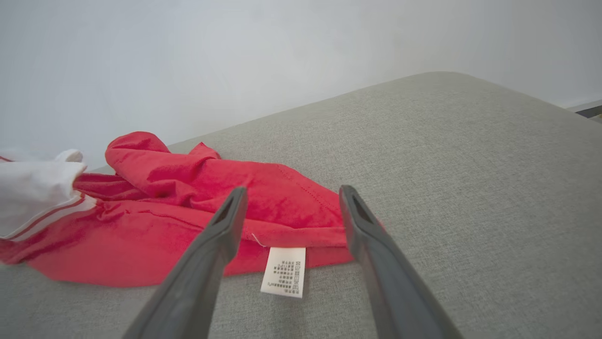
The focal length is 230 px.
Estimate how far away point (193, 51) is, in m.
0.521
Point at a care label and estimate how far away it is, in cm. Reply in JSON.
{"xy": [284, 272], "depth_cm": 16.1}
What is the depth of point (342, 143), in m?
0.277
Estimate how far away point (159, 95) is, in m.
0.566
